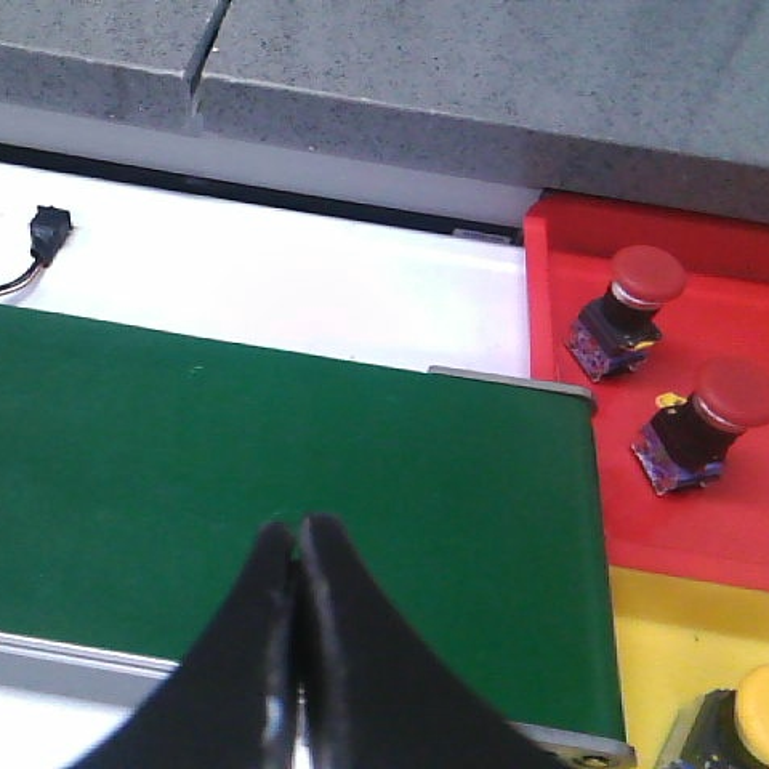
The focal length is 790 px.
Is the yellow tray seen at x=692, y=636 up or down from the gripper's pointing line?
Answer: down
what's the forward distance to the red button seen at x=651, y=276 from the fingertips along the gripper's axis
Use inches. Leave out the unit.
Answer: 11.6
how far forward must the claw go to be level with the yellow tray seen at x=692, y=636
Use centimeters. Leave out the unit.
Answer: 20.4
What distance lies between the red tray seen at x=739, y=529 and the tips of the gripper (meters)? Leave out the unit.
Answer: 0.365
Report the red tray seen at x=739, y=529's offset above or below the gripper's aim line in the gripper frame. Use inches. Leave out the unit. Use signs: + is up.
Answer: -5.8
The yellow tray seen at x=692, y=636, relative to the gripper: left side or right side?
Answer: right
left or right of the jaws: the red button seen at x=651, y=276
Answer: right
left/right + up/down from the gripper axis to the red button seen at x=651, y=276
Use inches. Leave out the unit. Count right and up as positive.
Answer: [7.0, -1.1]
